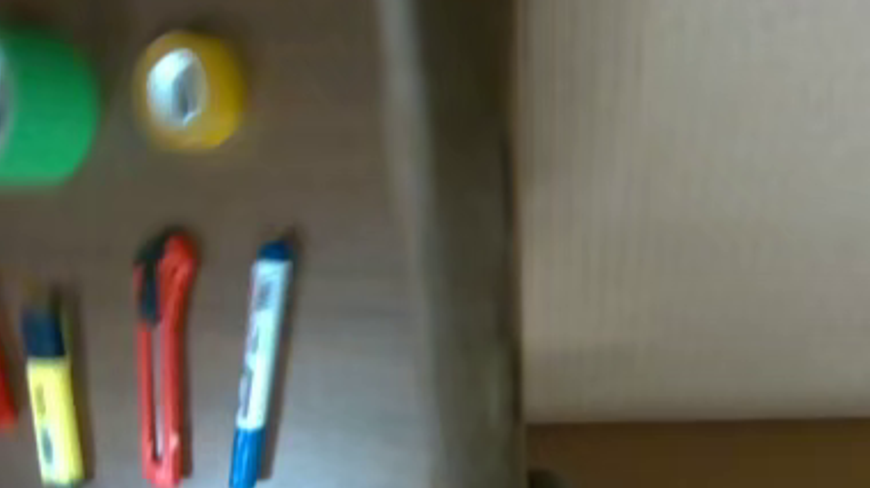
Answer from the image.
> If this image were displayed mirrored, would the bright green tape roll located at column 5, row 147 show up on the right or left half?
right
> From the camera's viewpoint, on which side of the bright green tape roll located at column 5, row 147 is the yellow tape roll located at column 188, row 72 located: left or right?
right
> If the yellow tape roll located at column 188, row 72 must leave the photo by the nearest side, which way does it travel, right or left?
left
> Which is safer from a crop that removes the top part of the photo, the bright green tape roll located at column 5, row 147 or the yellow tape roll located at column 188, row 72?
the bright green tape roll
